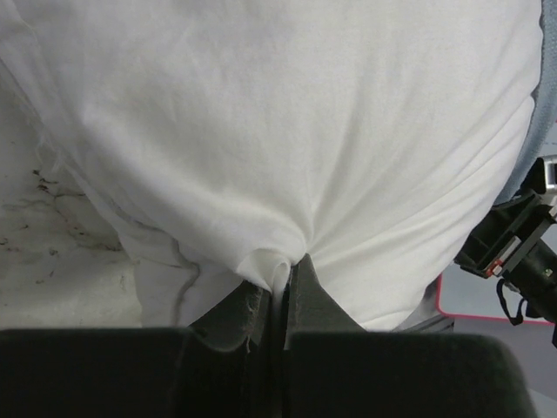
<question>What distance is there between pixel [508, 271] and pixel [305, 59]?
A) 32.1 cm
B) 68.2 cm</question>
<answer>A)</answer>
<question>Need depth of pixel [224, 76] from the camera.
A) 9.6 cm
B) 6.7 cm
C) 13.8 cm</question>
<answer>C)</answer>
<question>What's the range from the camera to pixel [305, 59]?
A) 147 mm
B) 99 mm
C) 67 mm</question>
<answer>A)</answer>
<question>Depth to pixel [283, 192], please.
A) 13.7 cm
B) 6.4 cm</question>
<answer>A)</answer>
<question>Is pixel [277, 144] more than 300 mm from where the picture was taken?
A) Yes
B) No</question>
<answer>B)</answer>
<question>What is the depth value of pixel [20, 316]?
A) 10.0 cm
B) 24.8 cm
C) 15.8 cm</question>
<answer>B)</answer>
